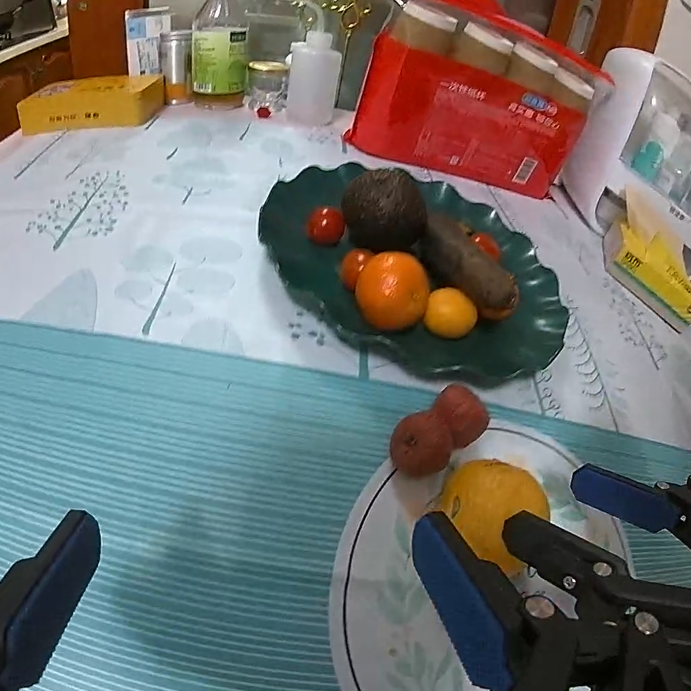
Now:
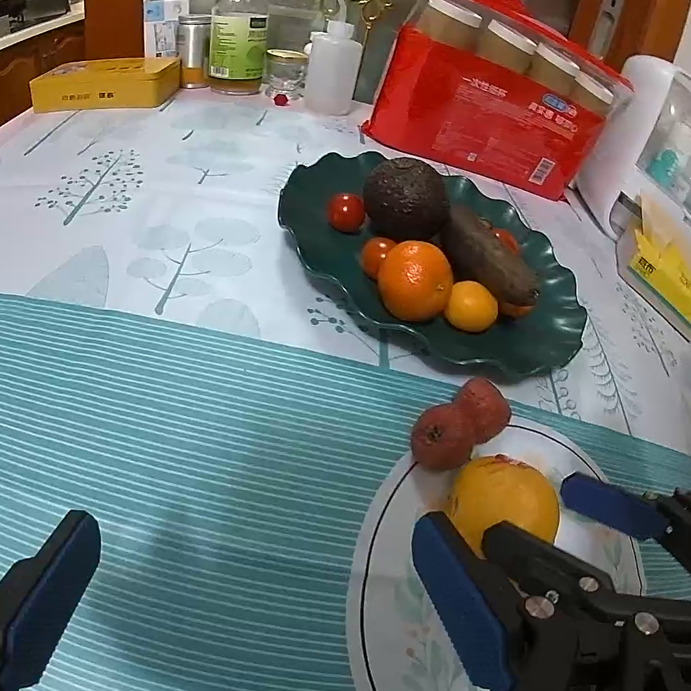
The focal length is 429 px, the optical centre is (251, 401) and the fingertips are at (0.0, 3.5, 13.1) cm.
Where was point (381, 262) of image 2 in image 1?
[359, 274]
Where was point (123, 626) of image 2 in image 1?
[118, 632]
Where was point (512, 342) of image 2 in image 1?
[493, 345]
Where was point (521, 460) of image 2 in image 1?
[506, 461]
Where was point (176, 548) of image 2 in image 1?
[166, 558]
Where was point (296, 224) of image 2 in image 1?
[276, 240]
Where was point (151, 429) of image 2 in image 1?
[141, 446]
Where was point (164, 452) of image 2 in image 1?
[153, 467]
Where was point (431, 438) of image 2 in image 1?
[408, 445]
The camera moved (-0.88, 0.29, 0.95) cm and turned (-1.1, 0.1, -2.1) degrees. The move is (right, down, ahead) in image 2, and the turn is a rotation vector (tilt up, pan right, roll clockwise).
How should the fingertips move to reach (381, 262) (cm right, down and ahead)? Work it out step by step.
Same point in image 1: (359, 274)
Lens distortion: too large to triangulate
Depth ≈ 23.9 cm
Right of the camera ≈ 7.8 cm
Down from the camera ≈ -8.4 cm
Offset = (right, down, depth) - fingertips = (7.8, -8.4, 23.9) - (0.0, 3.5, 13.1) = (7.8, -11.9, 10.8) cm
Would closing now pinch that exact spot? no
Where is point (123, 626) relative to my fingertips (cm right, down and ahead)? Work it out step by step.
Same point in image 1: (118, 632)
Lens distortion: too large to triangulate
Depth ≈ 14.5 cm
Right of the camera ≈ -5.0 cm
Down from the camera ≈ 8.8 cm
Offset = (right, down, depth) - fingertips = (-5.0, 8.8, 14.5) - (0.0, 3.5, 13.1) = (-5.0, 5.3, 1.4) cm
Would closing now pinch that exact spot? no
